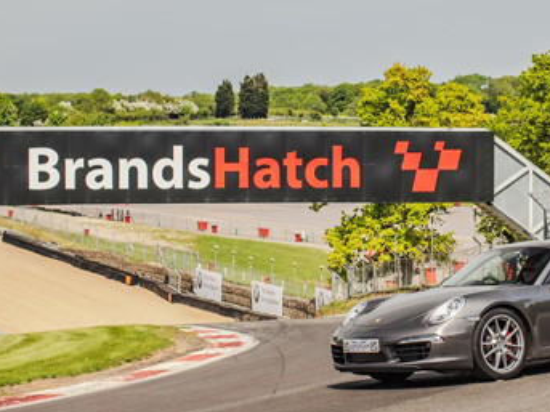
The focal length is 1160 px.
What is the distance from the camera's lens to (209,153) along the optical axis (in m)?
32.1

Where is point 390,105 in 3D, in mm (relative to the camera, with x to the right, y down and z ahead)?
(5993, -5241, 60420)

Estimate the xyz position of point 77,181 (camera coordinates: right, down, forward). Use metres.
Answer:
(-5.40, -0.66, 31.95)

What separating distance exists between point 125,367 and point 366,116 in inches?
1782

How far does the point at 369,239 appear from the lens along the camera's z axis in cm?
5682

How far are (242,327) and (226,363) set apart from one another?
11872mm

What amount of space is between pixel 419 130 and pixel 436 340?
22130mm

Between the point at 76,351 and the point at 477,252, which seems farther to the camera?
the point at 477,252

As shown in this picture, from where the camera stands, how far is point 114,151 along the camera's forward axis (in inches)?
1261

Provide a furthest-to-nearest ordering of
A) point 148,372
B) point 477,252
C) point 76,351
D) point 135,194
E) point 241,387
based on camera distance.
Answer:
point 477,252
point 135,194
point 76,351
point 148,372
point 241,387

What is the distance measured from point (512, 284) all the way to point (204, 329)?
1629 centimetres

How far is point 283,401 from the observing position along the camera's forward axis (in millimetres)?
10838

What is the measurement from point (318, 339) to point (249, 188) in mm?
12129

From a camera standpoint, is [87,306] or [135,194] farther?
[87,306]

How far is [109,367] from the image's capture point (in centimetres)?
1740

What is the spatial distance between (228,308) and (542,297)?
4410 cm

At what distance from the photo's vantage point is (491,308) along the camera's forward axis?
10.9m

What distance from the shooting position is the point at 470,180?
32.7 metres

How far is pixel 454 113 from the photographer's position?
59.8m

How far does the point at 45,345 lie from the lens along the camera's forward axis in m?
22.2

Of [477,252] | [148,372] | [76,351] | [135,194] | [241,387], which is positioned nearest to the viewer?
[241,387]

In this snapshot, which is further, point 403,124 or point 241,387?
point 403,124

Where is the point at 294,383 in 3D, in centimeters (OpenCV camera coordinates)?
(21, 191, 1244)
